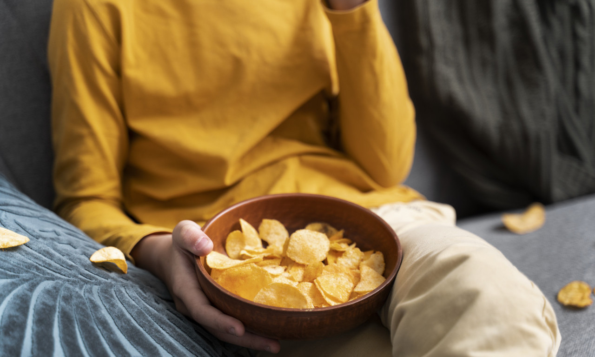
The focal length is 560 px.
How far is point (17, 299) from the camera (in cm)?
43.1
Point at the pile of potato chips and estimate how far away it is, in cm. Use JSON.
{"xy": [295, 265], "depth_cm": 52.6}
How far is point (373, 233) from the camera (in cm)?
55.9
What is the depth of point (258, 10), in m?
0.685
